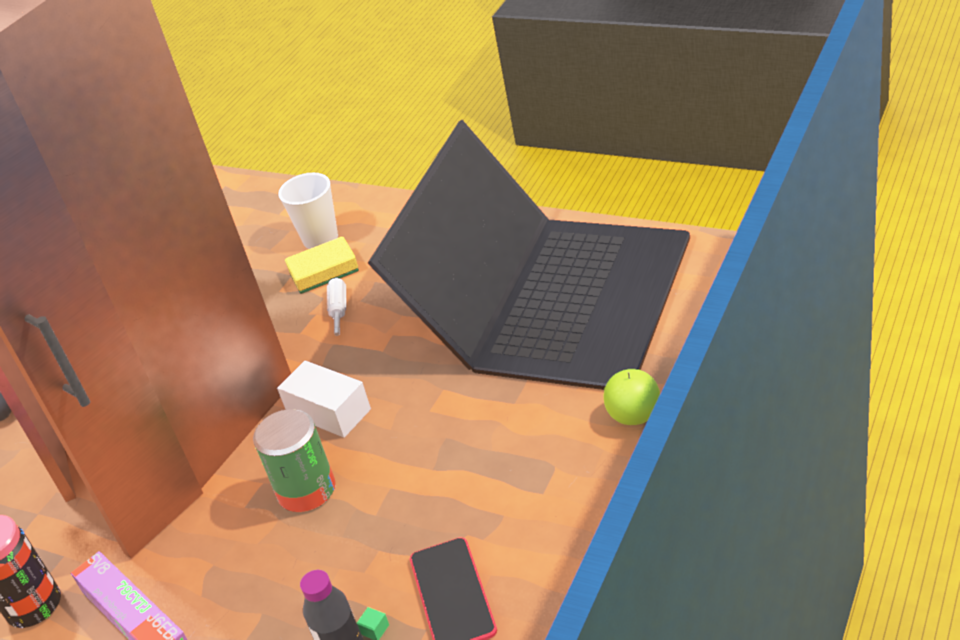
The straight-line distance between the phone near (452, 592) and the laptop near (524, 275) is 2ft.
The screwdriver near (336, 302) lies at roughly 6ft from the camera.
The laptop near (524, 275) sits 6ft from the camera.
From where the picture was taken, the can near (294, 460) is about 5ft away.
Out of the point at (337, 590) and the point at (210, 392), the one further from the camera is the point at (210, 392).
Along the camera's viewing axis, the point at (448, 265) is 6ft out.
